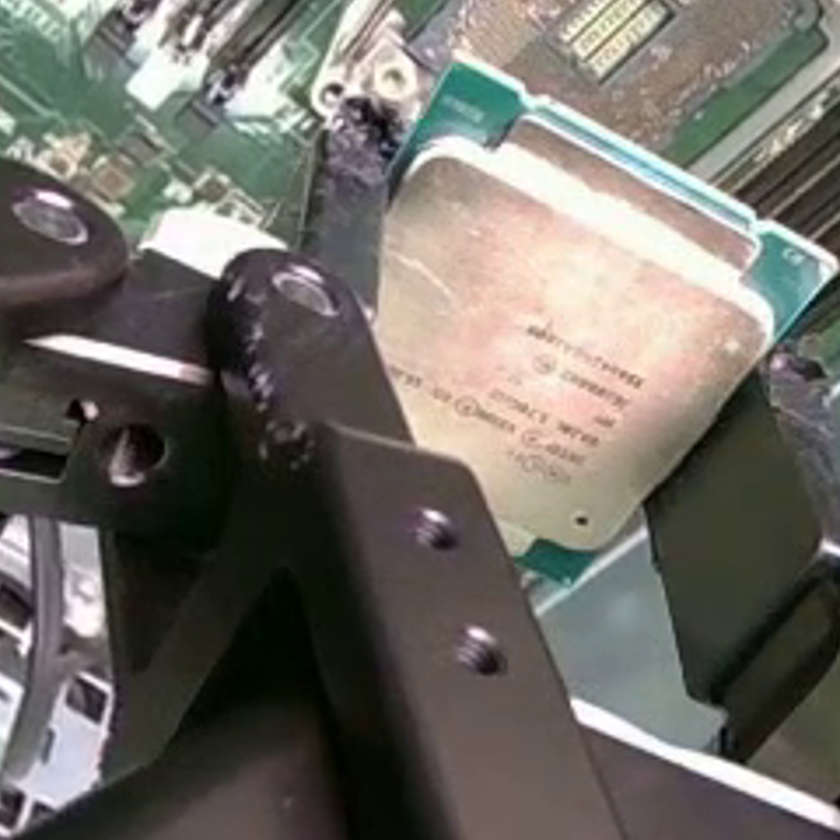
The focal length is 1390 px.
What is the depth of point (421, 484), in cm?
9.1
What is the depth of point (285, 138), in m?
0.274
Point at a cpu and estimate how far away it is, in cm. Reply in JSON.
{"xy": [565, 348], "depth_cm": 14.5}
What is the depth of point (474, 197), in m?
0.141
